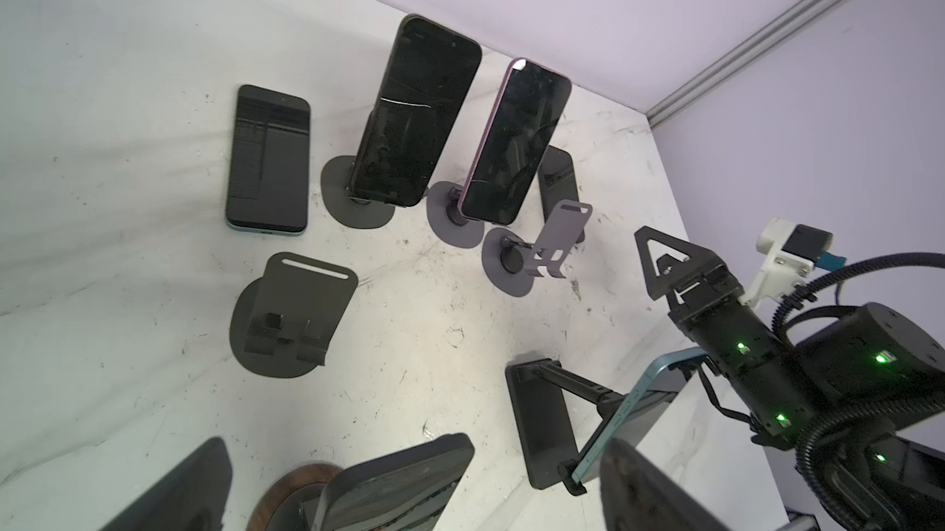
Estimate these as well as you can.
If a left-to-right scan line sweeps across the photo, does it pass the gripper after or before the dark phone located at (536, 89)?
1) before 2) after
1
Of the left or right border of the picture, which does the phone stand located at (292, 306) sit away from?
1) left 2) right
2
